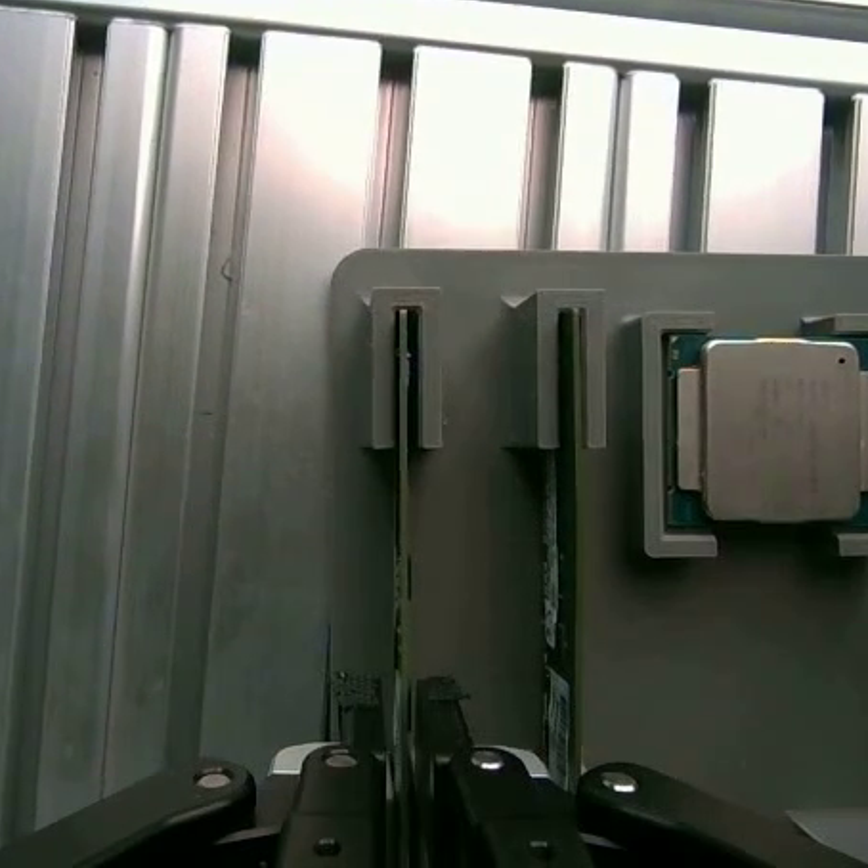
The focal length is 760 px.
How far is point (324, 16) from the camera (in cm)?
19.6
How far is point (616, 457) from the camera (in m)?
0.185
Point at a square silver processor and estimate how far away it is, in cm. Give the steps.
Position in the image: (781, 398)
Opposite edges: (781, 341), (781, 520)
Apparent span = 520 − 341 = 179 px
True span ≈ 4.2 cm
Distance from the camera = focal length × true span ÷ apparent span = 760 × 4.2 ÷ 179 = 17.8 cm
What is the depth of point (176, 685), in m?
0.188
